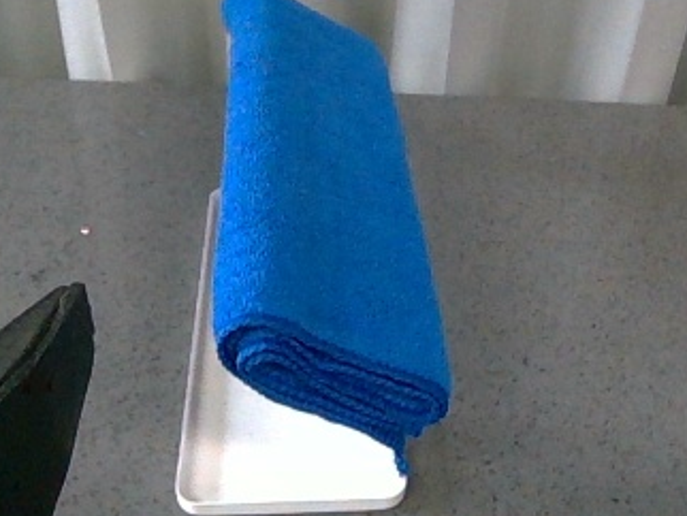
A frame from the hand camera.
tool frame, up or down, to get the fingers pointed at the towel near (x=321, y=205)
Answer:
Down.
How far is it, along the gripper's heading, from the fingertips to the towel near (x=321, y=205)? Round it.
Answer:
22cm forward.
